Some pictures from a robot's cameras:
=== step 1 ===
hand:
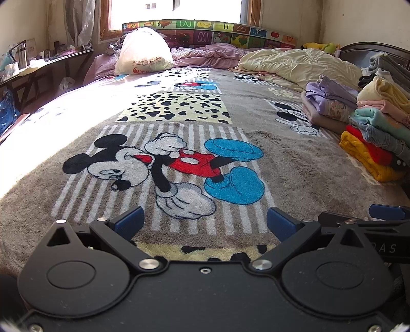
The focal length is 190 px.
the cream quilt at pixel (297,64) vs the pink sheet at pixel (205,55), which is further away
The pink sheet.
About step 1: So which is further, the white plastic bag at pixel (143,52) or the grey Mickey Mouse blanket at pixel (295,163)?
The white plastic bag.
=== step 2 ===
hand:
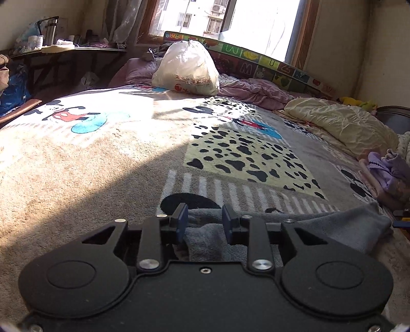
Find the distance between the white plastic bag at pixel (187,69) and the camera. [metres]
0.922 meters.
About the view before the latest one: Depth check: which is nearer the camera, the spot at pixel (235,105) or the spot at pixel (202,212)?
The spot at pixel (202,212).
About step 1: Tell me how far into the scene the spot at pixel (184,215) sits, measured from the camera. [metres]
0.234 meters.
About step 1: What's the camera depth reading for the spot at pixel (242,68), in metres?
1.131 meters.
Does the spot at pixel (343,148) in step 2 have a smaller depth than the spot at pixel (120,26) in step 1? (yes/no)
Yes.
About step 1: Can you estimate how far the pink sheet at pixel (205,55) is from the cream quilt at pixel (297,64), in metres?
0.657 meters.
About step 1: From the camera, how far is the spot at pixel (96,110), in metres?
0.516 meters.
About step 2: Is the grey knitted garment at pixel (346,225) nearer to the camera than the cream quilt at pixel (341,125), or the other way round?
The grey knitted garment.
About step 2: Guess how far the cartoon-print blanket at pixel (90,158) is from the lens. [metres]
0.262 meters.
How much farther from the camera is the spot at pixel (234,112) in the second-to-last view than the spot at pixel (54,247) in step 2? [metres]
0.403 meters.
